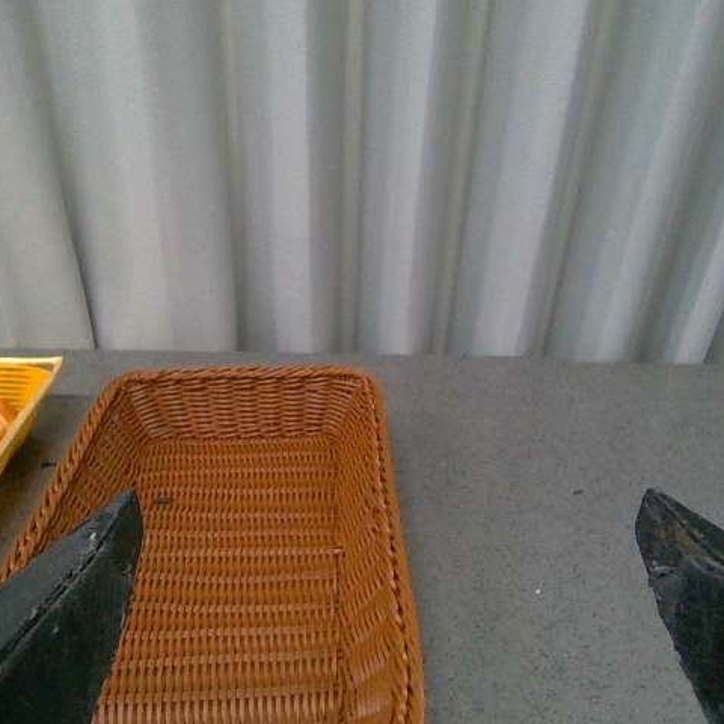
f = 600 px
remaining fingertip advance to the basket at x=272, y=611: 0.182 metres.
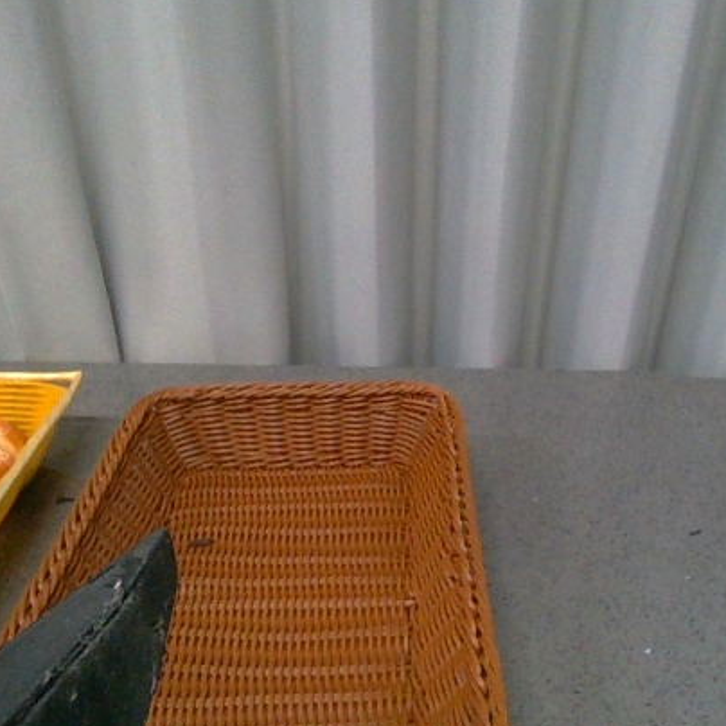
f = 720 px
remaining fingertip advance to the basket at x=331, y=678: 0.181 metres.
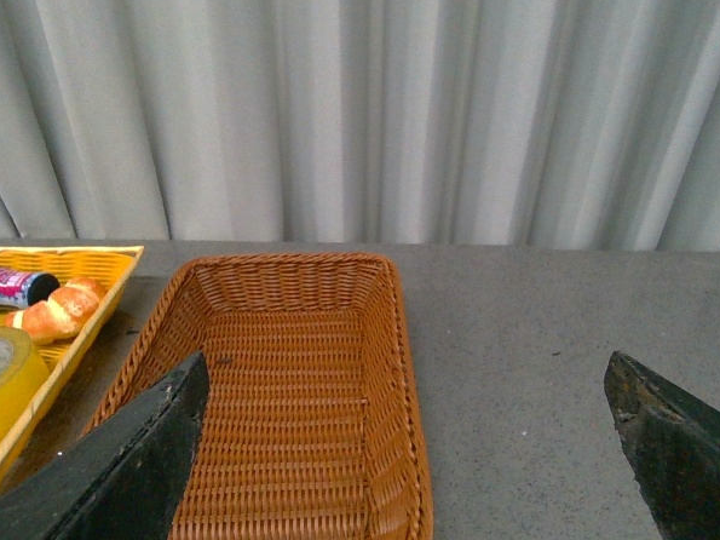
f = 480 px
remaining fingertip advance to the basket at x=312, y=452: 0.180 metres.
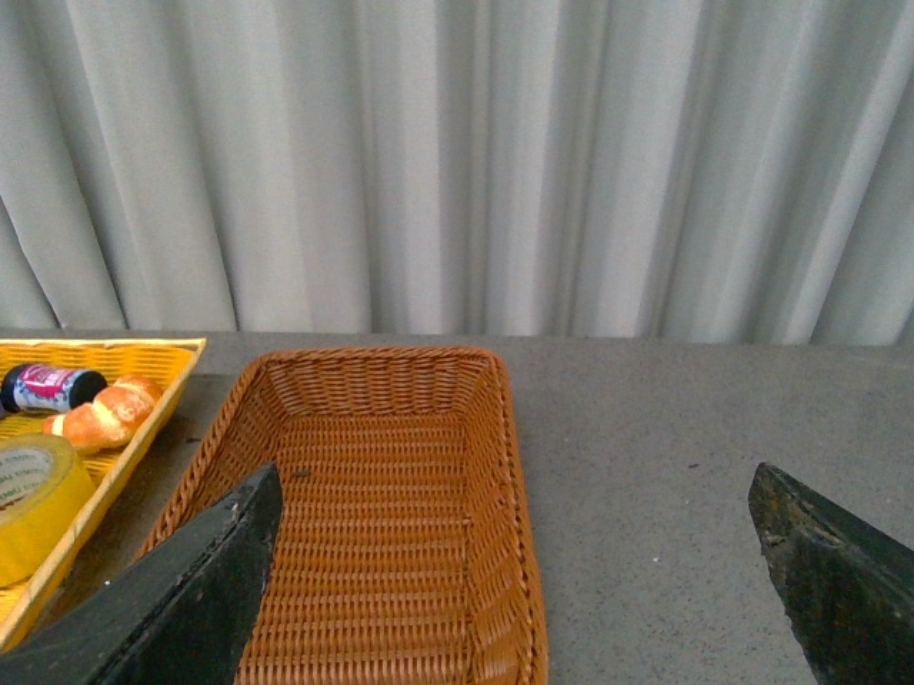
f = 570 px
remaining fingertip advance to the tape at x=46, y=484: 0.218 metres.
